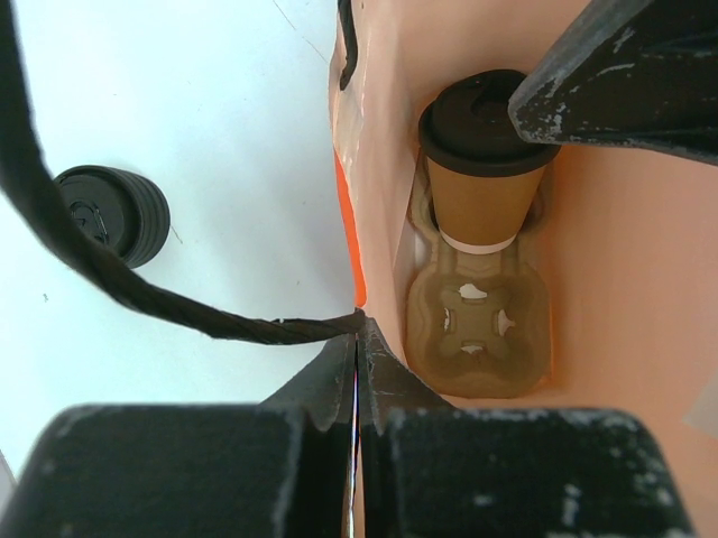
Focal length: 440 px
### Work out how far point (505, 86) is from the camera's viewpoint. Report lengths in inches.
10.7 in

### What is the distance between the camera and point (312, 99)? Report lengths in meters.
0.393 m

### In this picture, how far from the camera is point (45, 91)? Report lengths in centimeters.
41.6 cm

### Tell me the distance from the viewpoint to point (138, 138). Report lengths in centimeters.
40.6 cm

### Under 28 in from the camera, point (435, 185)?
yes

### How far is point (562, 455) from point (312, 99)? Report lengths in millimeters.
403 mm

